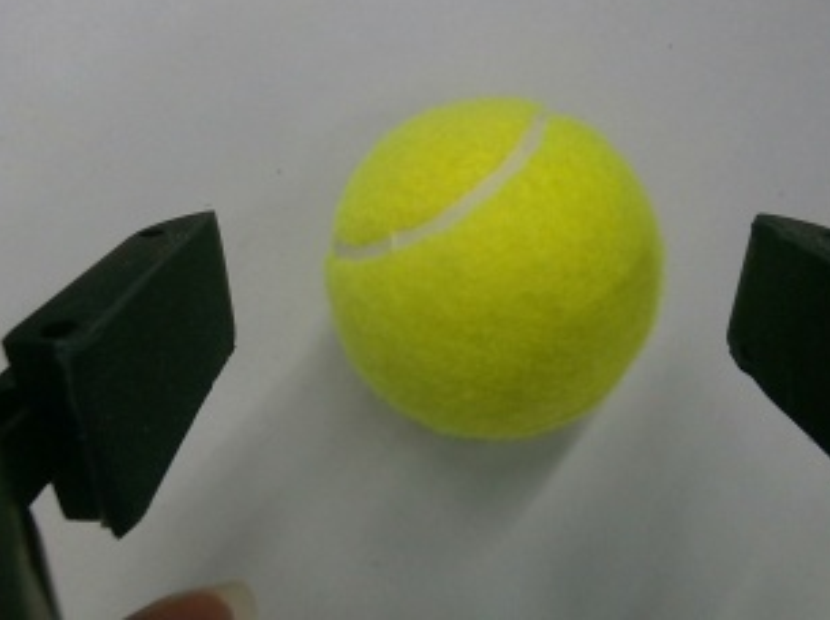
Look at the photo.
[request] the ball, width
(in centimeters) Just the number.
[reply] 6.0
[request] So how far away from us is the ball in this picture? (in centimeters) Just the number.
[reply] 9.0
